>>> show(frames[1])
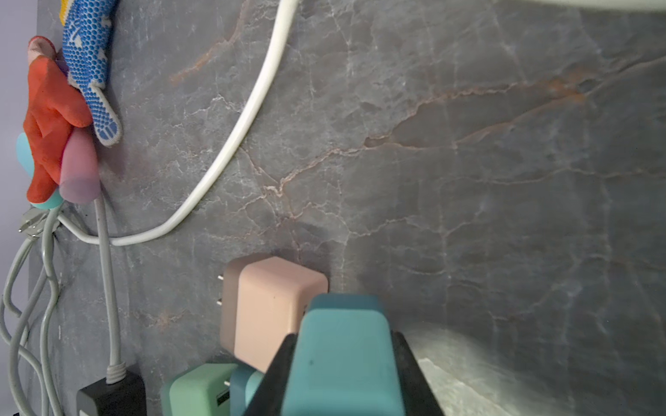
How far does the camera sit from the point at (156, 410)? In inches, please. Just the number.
9.5
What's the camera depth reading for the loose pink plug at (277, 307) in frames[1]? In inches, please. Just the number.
4.9
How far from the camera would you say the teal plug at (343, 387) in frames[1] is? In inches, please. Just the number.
2.5
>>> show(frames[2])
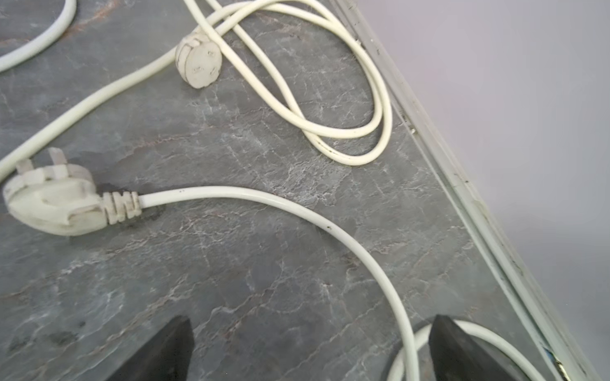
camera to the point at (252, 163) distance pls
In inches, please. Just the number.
8.0
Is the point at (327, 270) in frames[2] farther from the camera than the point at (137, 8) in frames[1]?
Nope
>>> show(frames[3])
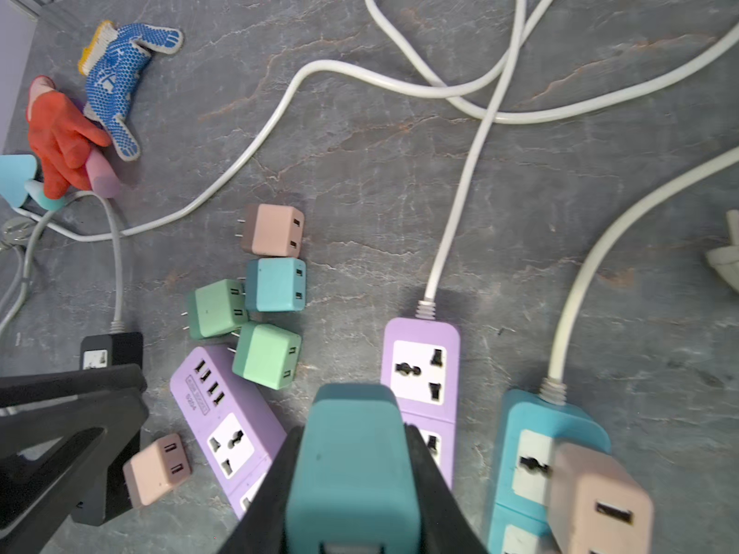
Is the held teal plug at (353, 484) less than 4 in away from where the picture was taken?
Yep
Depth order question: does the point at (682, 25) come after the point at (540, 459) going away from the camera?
Yep
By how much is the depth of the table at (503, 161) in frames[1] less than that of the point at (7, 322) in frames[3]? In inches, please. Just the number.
11.5
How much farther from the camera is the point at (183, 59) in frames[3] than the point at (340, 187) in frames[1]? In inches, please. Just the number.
8.5
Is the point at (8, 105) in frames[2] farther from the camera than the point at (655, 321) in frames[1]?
Yep
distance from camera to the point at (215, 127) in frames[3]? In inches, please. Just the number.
12.7
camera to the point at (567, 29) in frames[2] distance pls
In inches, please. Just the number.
7.4
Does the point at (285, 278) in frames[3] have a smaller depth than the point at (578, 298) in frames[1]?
Nope
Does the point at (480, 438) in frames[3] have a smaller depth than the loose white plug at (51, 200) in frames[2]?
Nope
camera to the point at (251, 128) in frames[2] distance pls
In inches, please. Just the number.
8.4
